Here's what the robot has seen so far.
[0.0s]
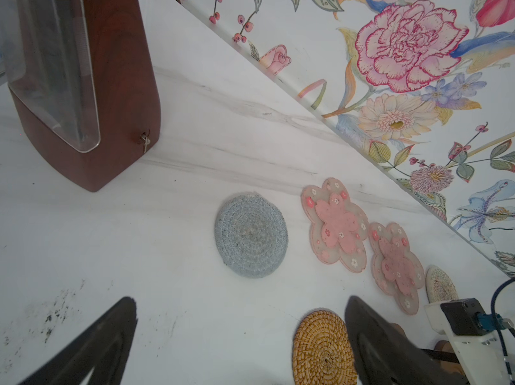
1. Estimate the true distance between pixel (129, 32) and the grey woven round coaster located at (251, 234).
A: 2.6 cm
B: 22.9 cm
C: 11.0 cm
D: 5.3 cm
B
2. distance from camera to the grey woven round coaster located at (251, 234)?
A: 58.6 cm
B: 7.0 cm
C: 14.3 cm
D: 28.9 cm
D
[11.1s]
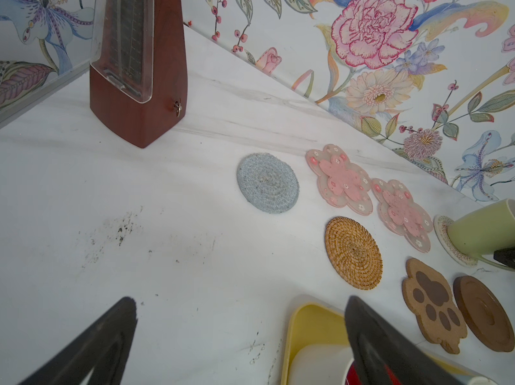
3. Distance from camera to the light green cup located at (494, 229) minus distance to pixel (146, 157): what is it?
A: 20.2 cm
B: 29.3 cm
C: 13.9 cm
C
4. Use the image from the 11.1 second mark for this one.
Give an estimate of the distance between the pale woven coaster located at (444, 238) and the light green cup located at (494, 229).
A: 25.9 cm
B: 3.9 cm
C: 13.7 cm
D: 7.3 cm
D
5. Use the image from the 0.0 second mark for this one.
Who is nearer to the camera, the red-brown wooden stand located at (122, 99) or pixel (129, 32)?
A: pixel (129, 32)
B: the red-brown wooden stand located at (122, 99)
A
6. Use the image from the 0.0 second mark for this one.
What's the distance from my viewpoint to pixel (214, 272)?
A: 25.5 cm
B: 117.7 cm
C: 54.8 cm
A
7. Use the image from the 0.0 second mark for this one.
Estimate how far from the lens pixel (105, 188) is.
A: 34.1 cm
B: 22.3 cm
B
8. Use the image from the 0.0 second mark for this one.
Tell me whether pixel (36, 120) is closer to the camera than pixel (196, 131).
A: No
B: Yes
B
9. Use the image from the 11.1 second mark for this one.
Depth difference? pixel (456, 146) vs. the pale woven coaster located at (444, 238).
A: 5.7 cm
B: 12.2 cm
B
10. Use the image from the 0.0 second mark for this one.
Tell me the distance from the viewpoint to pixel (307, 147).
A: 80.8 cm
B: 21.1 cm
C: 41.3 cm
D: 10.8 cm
C
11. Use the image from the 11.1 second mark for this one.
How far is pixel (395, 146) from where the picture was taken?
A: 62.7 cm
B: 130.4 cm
A
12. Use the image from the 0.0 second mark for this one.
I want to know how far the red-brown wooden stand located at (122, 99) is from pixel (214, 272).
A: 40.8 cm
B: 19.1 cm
B
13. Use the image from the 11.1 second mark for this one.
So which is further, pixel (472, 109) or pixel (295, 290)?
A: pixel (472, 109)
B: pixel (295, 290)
A
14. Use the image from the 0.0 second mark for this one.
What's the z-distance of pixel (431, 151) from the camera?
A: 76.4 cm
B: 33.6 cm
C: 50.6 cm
C
